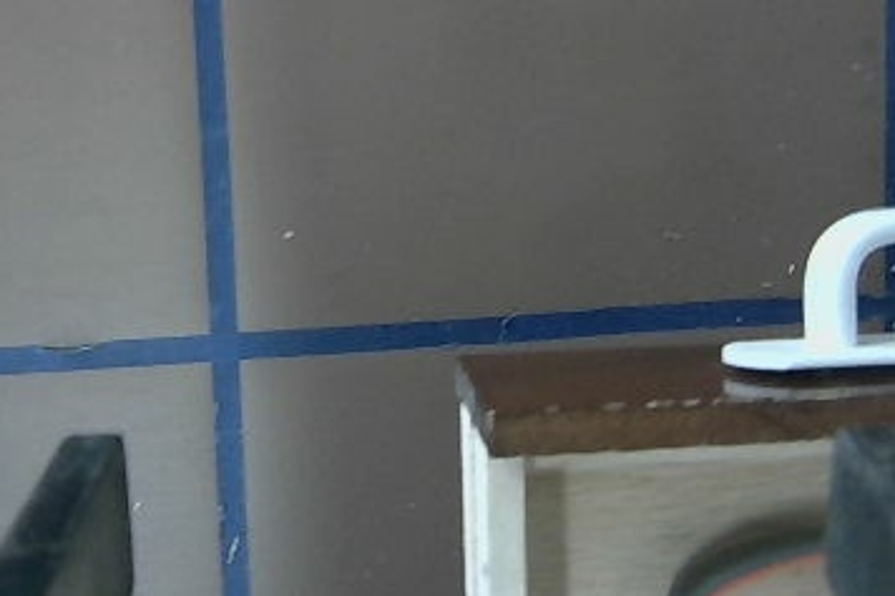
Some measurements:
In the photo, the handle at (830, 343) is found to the right of the gripper.
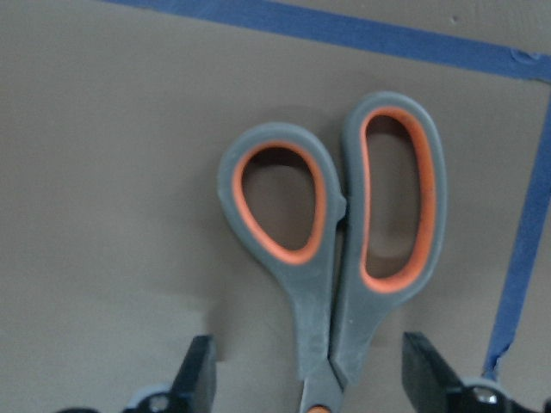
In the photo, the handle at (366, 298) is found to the right of the gripper.
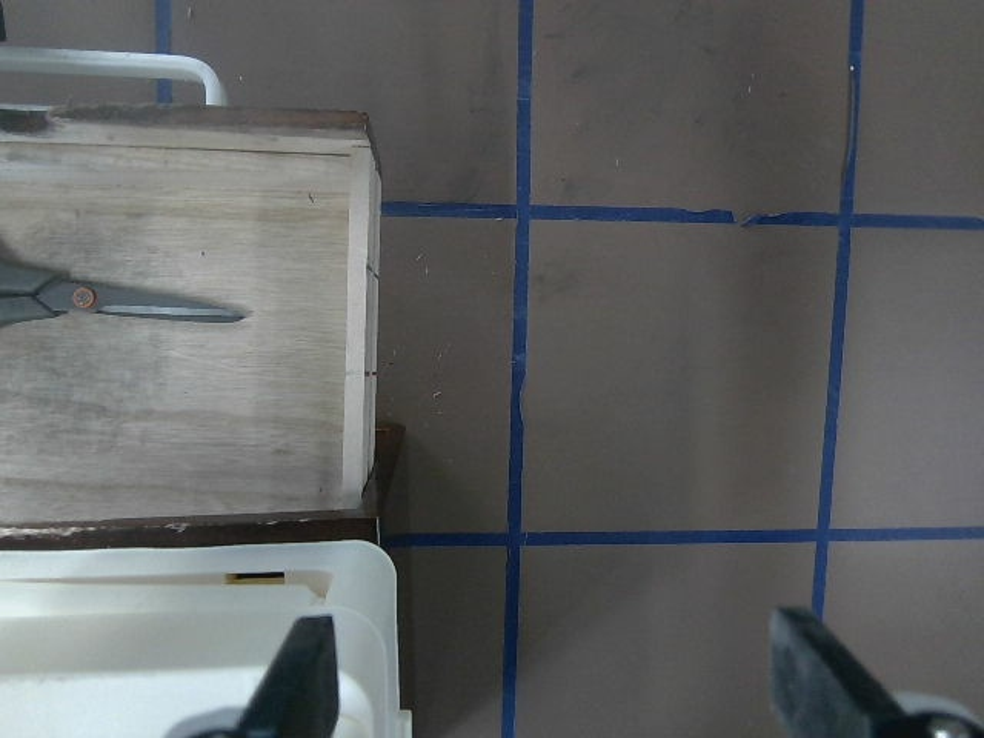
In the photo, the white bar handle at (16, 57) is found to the left of the gripper.
